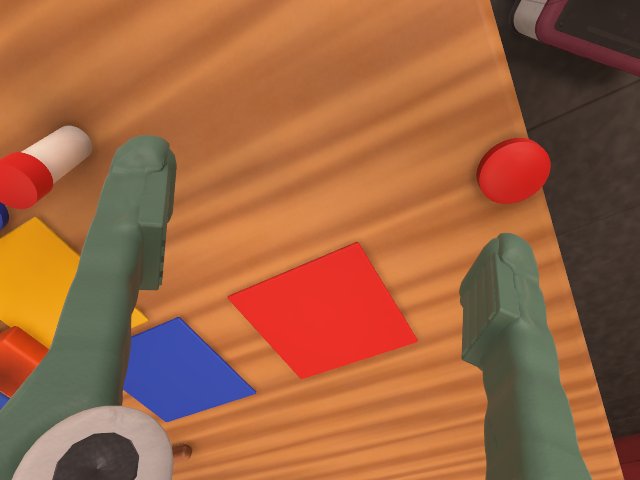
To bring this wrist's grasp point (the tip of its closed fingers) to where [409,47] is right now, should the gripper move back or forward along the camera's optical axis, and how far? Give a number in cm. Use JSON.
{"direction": "forward", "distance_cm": 12.5}

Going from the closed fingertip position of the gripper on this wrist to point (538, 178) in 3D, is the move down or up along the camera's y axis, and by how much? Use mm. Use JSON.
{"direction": "up", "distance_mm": 39}

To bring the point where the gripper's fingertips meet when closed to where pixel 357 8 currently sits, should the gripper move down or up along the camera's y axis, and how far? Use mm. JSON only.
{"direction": "up", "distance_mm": 137}

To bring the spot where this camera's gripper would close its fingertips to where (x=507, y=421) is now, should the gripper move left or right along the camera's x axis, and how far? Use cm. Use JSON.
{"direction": "right", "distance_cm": 3.6}

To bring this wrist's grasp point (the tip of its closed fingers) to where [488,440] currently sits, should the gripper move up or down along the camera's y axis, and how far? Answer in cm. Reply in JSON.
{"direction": "down", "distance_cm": 5.0}

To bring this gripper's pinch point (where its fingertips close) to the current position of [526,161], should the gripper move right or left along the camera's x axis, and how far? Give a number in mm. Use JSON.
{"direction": "right", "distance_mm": 144}

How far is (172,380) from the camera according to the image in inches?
18.28

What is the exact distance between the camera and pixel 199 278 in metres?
0.380

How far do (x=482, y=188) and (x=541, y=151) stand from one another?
4.6cm

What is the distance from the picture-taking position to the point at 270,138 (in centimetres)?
29.9

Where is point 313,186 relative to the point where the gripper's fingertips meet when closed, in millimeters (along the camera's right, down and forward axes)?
(-9, -36, 184)

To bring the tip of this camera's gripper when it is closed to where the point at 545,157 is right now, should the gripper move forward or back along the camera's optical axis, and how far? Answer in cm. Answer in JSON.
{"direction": "forward", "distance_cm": 15.3}

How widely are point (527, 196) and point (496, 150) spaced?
0.046 metres

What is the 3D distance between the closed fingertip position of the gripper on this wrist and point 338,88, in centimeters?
17.2

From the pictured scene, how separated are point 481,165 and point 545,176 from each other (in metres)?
0.046

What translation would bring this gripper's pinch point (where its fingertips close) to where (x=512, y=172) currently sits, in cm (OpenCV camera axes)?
(13.6, -4.3, 15.8)

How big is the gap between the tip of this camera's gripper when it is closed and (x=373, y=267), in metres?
0.231

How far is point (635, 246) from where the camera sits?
4.641ft

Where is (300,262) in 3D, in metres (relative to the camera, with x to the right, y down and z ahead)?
(-0.018, 0.020, 0.364)

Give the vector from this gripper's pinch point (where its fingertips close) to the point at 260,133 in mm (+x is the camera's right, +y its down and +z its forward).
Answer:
(-47, -72, 161)
